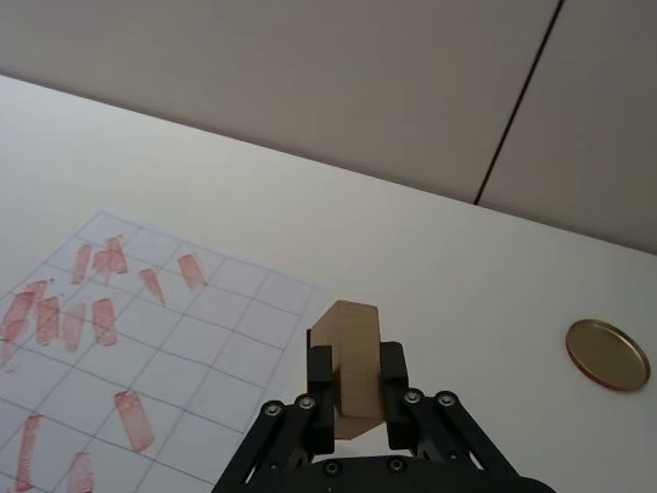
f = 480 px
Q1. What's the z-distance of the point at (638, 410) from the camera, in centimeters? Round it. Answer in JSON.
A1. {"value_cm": 36}

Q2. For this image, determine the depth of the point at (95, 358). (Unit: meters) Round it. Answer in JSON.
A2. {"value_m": 0.32}

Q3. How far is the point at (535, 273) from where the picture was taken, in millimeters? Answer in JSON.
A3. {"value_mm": 441}

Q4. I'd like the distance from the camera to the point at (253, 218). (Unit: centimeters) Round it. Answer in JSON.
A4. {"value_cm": 44}

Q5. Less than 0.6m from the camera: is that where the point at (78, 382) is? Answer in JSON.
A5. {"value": true}

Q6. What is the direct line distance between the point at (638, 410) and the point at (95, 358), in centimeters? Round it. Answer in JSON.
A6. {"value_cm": 39}

